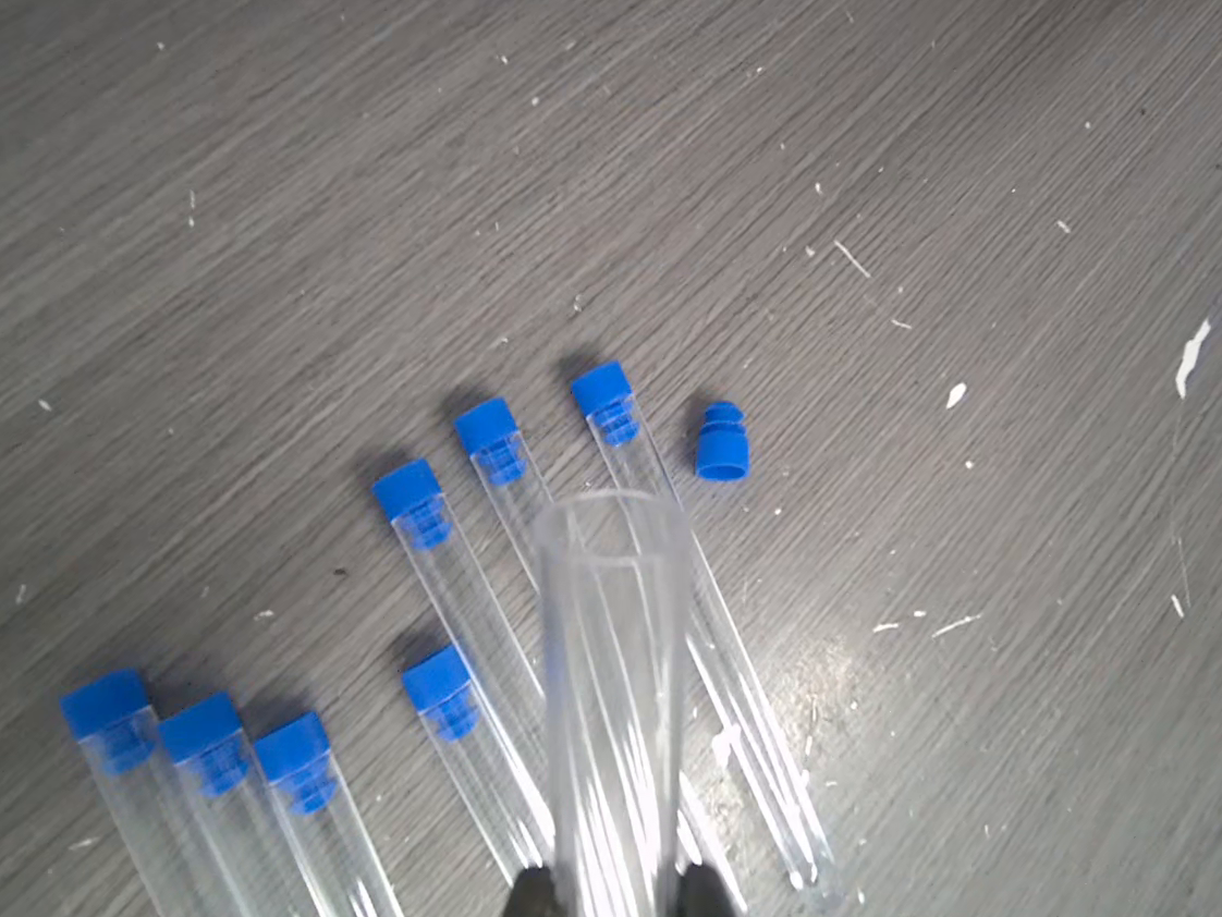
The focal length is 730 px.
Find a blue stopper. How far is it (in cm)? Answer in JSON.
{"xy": [405, 490], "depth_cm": 18.6}
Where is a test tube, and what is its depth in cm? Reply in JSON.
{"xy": [776, 777], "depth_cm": 22.0}
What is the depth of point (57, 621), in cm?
17.4
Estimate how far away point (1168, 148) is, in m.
0.29
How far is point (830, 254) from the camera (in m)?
0.24
